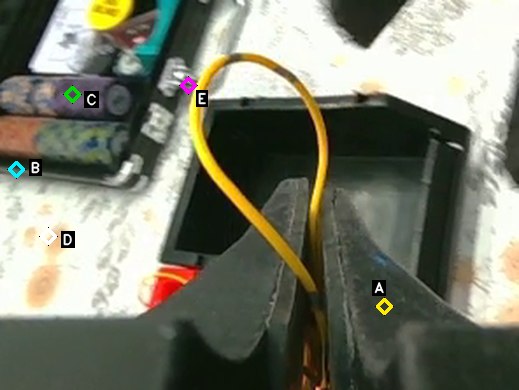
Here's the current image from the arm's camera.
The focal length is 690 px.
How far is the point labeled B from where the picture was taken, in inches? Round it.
26
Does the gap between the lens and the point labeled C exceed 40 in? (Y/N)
N
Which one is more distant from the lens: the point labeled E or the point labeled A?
point labeled E
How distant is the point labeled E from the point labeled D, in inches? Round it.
7
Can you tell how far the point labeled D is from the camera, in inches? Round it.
25
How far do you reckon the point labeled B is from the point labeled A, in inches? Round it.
24
